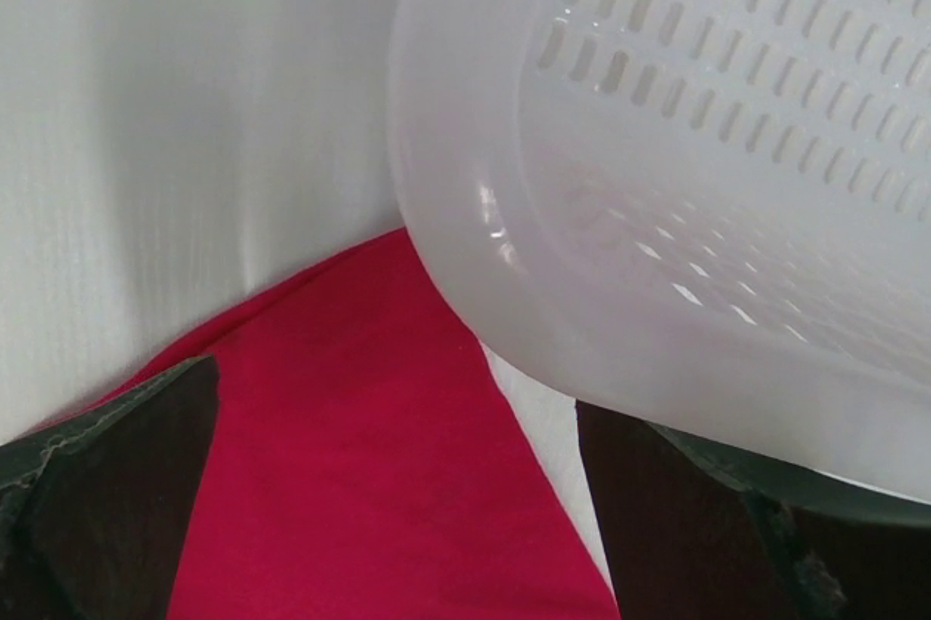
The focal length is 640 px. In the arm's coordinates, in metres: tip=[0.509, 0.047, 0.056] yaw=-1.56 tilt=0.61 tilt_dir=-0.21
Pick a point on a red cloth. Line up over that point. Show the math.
Red cloth: at (382, 545)
Where the gripper would land: (375, 324)
Error right in the image ≈ 0.003 m
Error up in the image ≈ -0.079 m
Image right, in the arm's axes = (cos(yaw), sin(yaw)) = (cos(-1.56), sin(-1.56)) = (0.011, -1.000)
Image up, in the arm's axes = (-sin(yaw), cos(yaw)) = (1.000, 0.011)
Move = error right × image right + error up × image up = 0.003 × (0.011, -1.000) + (-0.079) × (1.000, 0.011) = (-0.079, -0.004) m
New position = tip + move = (0.509, 0.047) + (-0.079, -0.004) = (0.430, 0.043) m
Length of the move = √((-0.079)² + (-0.004)²) = 0.079 m
Lined up before the move (within 0.02 m)? 0.079 ≥ 0.02, so no
